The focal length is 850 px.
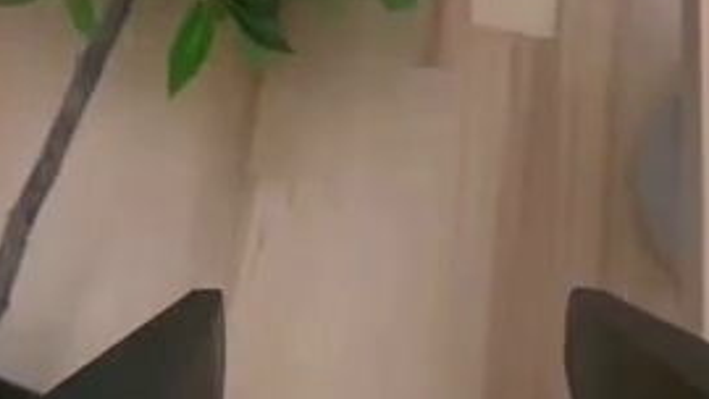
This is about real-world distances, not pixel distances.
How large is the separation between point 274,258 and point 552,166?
136mm

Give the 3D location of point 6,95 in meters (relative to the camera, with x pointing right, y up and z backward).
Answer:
(-0.154, 0.046, -0.368)

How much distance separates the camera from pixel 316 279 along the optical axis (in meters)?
0.367

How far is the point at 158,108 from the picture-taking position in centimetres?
37.6

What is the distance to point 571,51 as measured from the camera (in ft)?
1.359

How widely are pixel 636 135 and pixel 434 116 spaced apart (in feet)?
0.321

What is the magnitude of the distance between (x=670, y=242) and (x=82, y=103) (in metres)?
0.259

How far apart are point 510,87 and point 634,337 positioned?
1.062 feet

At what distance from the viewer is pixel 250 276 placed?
1.192 ft

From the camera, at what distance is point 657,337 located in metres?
0.091

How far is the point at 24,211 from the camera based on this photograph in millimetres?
285

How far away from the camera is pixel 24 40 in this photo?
0.376m

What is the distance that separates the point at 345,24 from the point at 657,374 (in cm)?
33.3

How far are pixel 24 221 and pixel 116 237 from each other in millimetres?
76

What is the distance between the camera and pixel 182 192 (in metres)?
0.368

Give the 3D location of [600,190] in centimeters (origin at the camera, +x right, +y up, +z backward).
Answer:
(11.3, 0.5, -39.7)

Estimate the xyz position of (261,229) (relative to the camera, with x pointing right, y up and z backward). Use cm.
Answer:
(-4.1, -1.3, -36.9)

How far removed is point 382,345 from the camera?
36.4 centimetres
